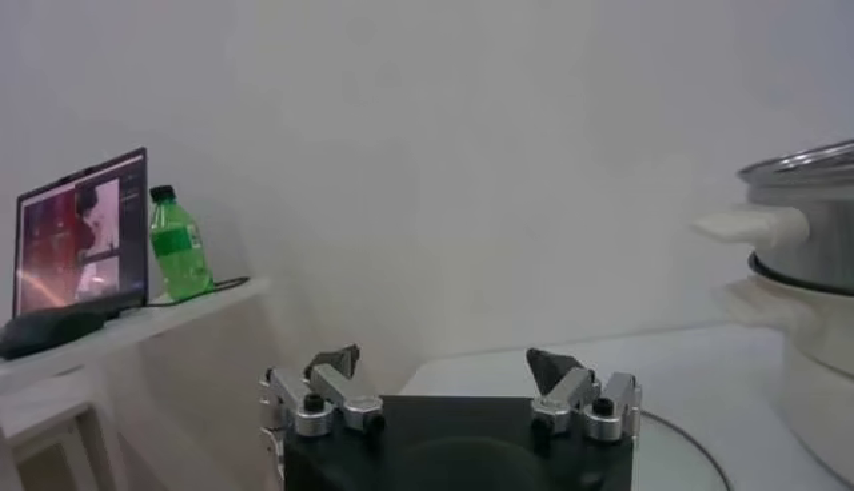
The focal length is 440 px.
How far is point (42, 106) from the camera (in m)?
0.98
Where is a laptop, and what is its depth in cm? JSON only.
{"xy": [80, 232], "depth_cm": 77.0}
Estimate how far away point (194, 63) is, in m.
0.82
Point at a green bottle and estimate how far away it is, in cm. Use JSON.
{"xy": [178, 246], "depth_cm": 62.4}
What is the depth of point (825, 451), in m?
0.30
